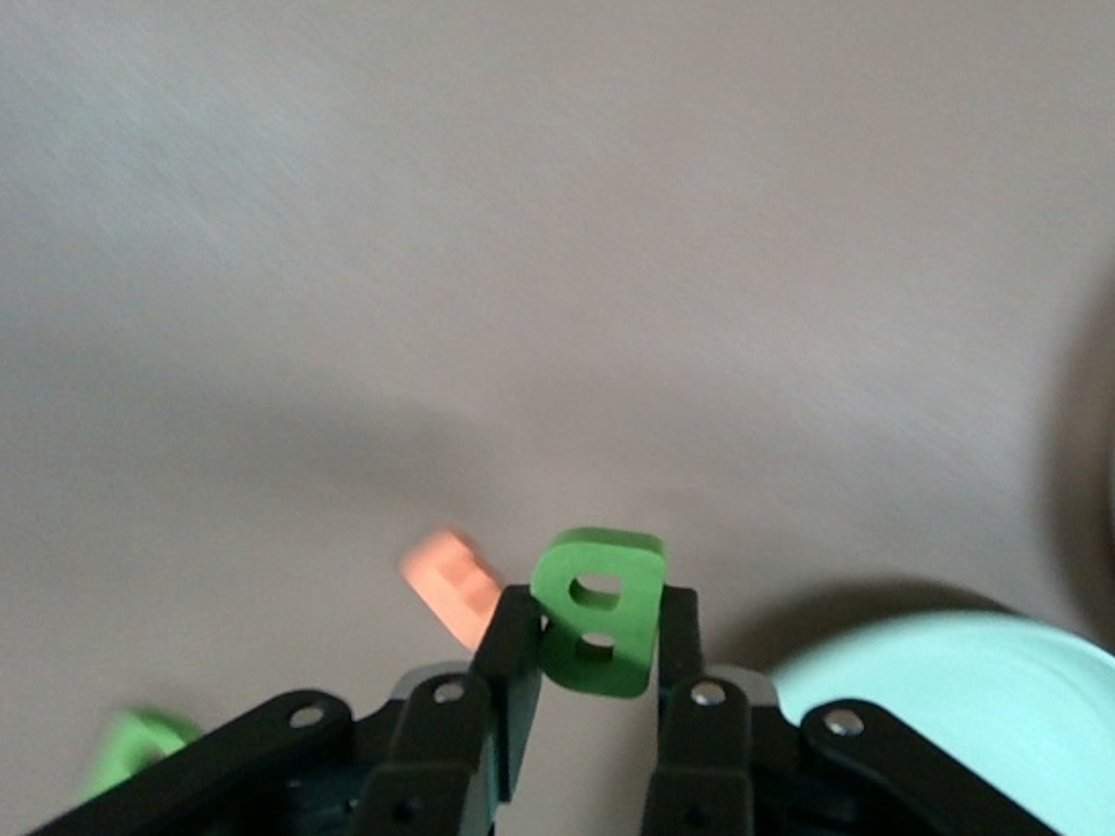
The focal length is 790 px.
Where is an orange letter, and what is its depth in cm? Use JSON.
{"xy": [454, 585], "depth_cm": 23.6}
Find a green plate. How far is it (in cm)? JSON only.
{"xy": [1009, 738], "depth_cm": 26.0}
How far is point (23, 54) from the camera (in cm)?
21.4
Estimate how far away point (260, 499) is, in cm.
23.1
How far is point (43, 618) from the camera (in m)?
0.23
